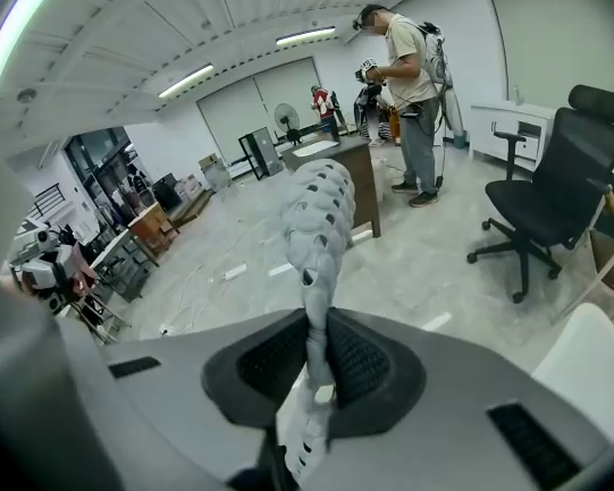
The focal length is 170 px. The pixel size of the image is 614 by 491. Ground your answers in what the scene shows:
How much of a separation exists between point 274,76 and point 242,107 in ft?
3.94

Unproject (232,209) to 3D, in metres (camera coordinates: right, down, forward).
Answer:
(-1.339, -0.626, 2.880)

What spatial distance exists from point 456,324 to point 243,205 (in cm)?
300.9

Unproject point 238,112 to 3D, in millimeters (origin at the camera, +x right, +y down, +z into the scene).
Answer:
(-1911, -3555, 3704)

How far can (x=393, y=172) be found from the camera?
1932 millimetres

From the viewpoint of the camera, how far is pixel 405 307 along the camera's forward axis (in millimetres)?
854

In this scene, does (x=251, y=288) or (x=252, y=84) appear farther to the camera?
(x=252, y=84)

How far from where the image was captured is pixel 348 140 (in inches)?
38.22

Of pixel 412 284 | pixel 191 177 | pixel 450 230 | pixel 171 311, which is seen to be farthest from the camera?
pixel 191 177

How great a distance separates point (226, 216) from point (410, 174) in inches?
107.17

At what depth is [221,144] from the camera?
4.13 metres

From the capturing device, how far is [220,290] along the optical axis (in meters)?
1.45

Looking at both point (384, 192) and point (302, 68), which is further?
point (302, 68)

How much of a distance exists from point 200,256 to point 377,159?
2.82 metres

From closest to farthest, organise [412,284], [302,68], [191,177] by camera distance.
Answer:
1. [412,284]
2. [302,68]
3. [191,177]

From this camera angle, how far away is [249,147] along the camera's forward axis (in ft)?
10.54

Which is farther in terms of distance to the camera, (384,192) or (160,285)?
(160,285)

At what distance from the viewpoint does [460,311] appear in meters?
0.70

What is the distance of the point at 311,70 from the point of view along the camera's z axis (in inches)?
129.09

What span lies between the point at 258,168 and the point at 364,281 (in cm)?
347.5

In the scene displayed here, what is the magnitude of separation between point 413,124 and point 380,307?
4.225 feet

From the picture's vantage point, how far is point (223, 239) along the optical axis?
84.38 inches

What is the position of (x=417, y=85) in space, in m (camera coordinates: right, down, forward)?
(0.721, -1.034, 0.712)
